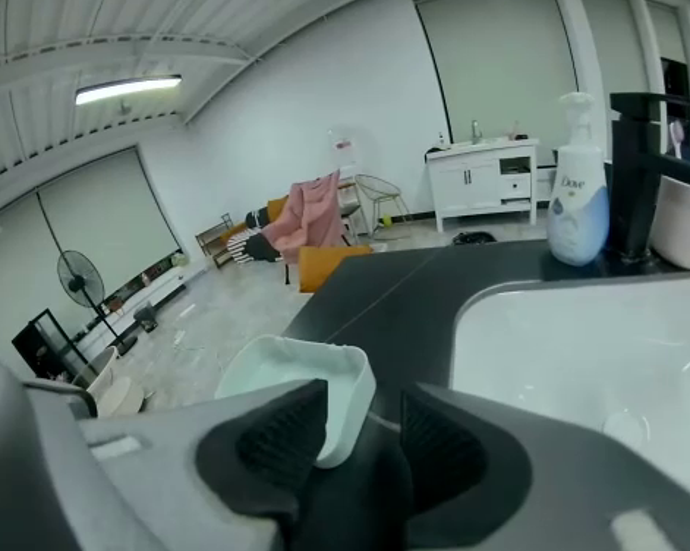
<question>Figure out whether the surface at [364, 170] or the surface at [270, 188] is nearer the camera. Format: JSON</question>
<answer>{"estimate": "surface at [364, 170]"}</answer>
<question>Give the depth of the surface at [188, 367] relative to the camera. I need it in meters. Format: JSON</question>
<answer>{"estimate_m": 1.51}</answer>
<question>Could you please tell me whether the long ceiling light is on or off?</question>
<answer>It is on</answer>
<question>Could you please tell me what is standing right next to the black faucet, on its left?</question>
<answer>A white and blue Dove pump bottle is next to the black faucet.</answer>
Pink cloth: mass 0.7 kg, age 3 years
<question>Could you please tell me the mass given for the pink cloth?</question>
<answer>0.7 kg</answer>
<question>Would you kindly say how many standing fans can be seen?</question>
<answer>One</answer>
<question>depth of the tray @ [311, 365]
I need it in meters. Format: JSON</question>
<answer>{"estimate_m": 0.16}</answer>
